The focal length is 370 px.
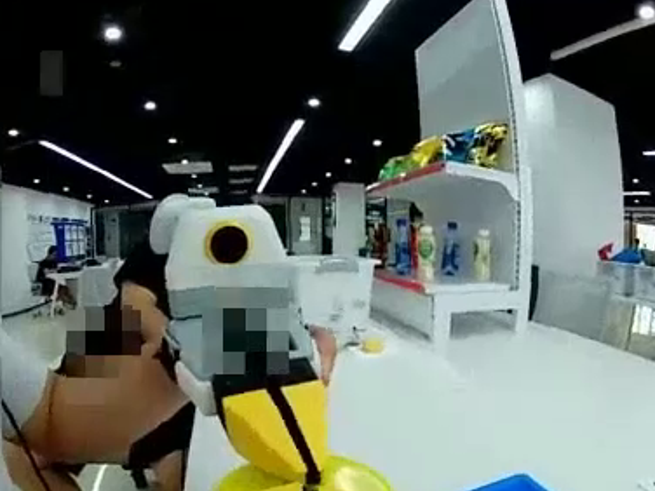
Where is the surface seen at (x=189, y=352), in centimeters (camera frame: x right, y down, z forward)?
(-7.6, 5.7, 18.5)

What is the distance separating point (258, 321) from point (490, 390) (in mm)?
633

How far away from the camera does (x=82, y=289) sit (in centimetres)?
127.7

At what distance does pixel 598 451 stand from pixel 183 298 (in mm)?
598

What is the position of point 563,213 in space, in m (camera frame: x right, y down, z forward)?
(1.747, -0.317, 2.338)

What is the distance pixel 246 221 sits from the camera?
8.58 inches

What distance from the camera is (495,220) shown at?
1187mm

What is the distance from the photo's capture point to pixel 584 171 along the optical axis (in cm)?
242.2

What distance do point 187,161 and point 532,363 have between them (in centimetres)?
598.5

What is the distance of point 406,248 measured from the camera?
1.287m

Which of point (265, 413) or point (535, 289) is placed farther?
point (535, 289)

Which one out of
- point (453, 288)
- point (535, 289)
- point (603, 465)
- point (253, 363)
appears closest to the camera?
point (253, 363)

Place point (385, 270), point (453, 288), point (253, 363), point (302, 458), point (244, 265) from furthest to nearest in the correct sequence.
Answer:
point (385, 270)
point (453, 288)
point (244, 265)
point (253, 363)
point (302, 458)

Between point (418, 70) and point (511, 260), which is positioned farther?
point (418, 70)

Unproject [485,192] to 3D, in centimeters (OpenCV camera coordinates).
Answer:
(55.4, -20.5, 121.6)

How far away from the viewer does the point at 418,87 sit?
1.735 metres

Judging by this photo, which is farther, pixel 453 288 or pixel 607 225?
pixel 607 225

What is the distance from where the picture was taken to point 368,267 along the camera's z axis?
1138 millimetres

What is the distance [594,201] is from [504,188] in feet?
6.997

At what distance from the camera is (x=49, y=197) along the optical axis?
17.540 ft

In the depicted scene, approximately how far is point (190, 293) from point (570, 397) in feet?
2.421

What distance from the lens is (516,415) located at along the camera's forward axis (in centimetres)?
54.1

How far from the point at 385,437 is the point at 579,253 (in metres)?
2.663
